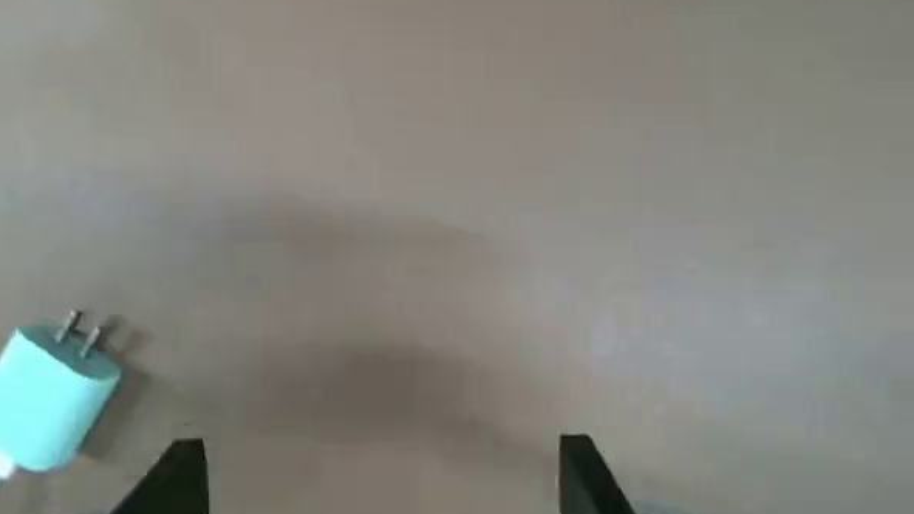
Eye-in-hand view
The charger closer than 72 mm to the fingertips?
A) Yes
B) No
B
